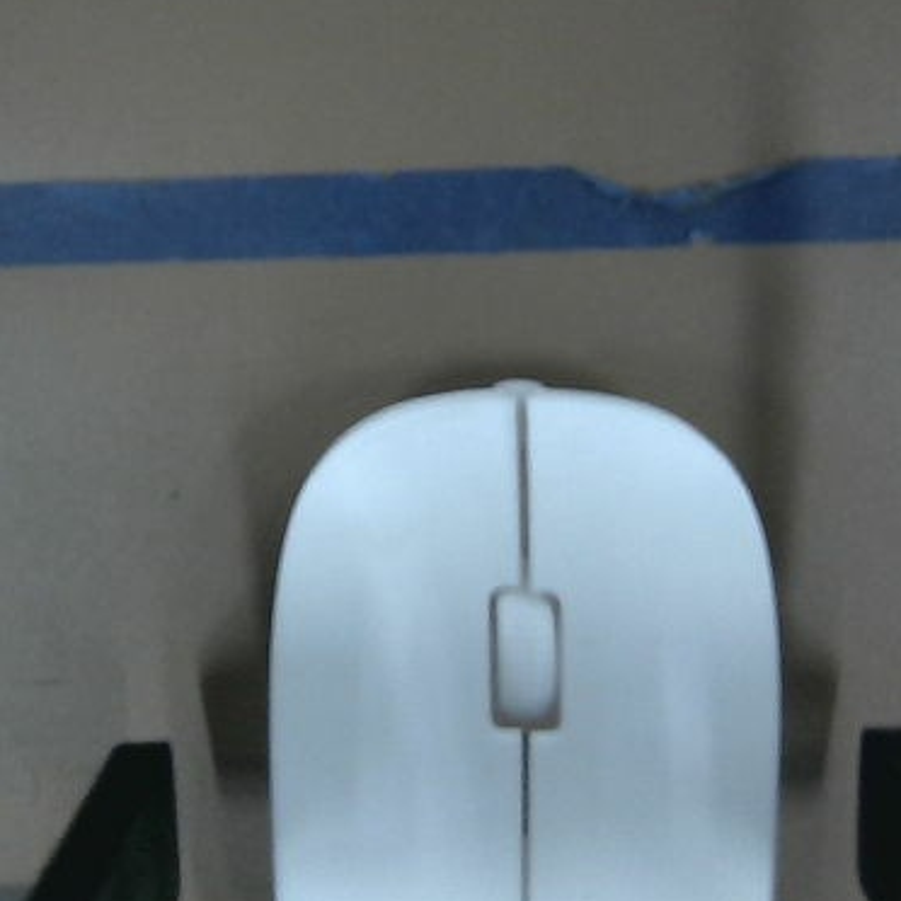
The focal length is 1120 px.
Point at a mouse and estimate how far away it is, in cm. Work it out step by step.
Pixel: (526, 667)
Endpoints: (272, 657), (778, 657)
Size in pixels = 778 - 272 = 506 px
True size ≈ 5.6 cm
Depth = focal length * true size / size in pixels = 1120 * 5.6 / 506 = 12.4 cm
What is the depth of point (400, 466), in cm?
12.5
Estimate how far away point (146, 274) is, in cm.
13.4
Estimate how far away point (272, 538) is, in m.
0.143
